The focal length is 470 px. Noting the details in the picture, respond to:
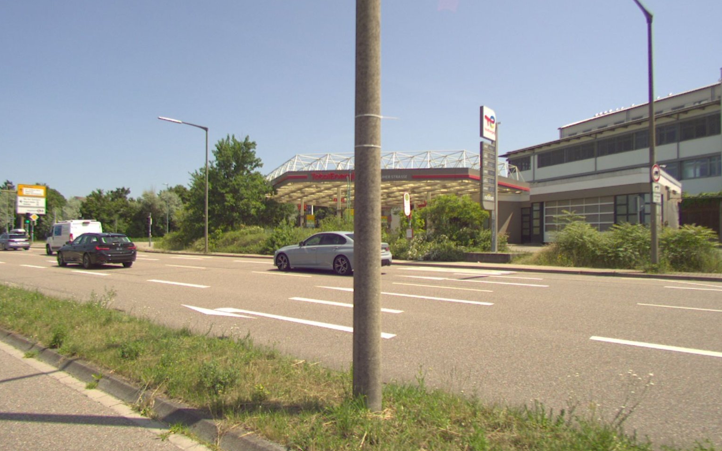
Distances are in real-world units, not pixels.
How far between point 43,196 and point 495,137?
49.6 metres

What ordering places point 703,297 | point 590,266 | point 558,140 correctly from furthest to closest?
point 558,140
point 590,266
point 703,297

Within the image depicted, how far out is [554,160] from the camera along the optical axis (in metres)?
67.2

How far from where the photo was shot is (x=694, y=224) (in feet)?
57.1

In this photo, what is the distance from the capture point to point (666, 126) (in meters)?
53.0

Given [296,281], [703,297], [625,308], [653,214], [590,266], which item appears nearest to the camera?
[625,308]

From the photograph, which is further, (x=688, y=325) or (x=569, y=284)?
(x=569, y=284)

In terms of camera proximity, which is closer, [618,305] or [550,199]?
[618,305]

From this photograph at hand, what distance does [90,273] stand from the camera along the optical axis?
1699 centimetres

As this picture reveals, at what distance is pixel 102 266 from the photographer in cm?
1731

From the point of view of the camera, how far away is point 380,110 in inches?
133

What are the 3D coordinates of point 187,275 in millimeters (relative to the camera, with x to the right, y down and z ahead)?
(-6106, 1712, 15966)

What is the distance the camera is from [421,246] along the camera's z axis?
78.3 feet

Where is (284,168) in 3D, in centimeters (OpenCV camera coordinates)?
(-706, -505, 4222)

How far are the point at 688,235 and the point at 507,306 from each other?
12.2 metres

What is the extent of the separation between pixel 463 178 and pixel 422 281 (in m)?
21.4

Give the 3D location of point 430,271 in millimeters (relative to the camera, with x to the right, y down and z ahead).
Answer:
(2556, 1674, 17665)

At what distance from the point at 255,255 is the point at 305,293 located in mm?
20183

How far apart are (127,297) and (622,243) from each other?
1710 centimetres

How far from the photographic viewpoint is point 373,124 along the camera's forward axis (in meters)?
3.38

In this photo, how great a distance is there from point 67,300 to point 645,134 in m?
62.6

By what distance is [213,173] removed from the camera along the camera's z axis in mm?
37227

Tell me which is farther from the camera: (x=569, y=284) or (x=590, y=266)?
(x=590, y=266)
